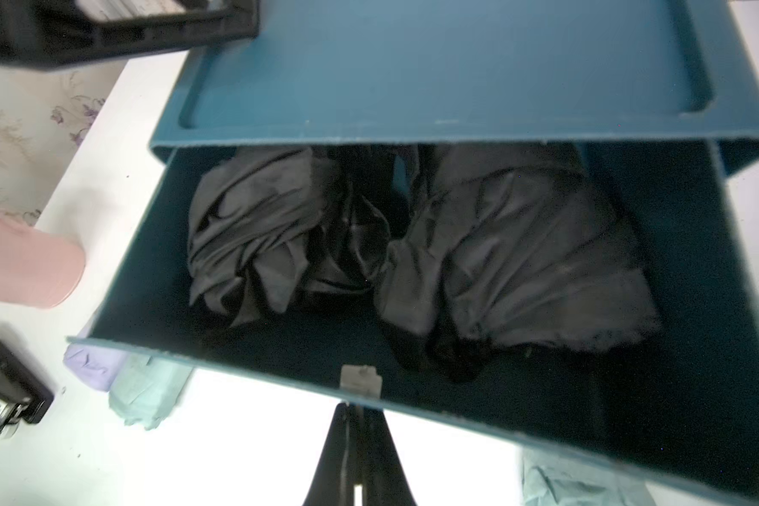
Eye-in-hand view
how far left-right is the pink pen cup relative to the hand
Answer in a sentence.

The lateral move that lines the hand up with the pink pen cup is 38.2 cm left.

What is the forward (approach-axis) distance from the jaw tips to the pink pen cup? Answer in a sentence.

Projected onto the approach axis, the distance from the fingertips to the pink pen cup comes to 21.6 cm.

